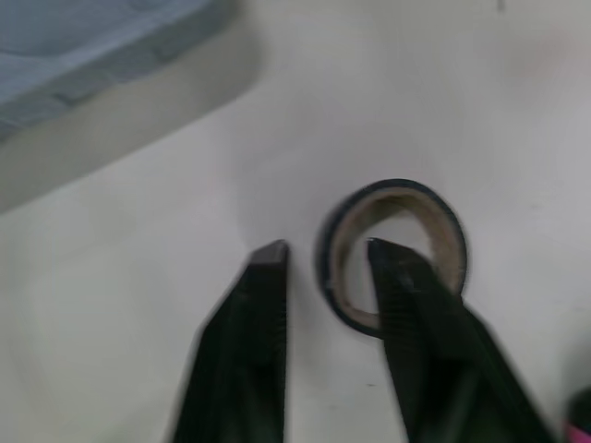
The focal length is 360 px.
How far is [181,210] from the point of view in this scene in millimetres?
96

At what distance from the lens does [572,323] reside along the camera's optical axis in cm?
10.3

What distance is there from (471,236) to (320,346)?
52 mm

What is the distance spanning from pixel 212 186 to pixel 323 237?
0.107ft

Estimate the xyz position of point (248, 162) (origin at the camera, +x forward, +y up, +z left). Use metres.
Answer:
(0.098, 0.016, 0.013)

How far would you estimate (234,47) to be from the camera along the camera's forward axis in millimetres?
96

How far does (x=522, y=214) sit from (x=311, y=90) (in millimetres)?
70

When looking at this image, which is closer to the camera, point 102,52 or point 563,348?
point 102,52

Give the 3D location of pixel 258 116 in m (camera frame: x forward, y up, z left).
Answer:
(0.098, 0.028, 0.010)

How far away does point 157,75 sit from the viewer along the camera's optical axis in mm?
94

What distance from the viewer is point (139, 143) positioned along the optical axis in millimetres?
95

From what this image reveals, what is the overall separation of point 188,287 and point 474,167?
0.280 ft

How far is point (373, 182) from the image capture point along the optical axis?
99mm

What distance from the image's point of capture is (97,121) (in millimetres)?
94

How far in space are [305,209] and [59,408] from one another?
3.17 inches

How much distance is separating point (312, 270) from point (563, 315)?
0.074m

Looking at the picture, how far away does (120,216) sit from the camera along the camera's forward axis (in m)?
0.094

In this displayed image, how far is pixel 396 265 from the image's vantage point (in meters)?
0.080

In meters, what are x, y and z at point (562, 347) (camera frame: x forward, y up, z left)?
(0.102, -0.036, -0.076)

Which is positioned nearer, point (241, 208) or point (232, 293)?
point (232, 293)

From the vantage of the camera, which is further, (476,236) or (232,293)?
(476,236)
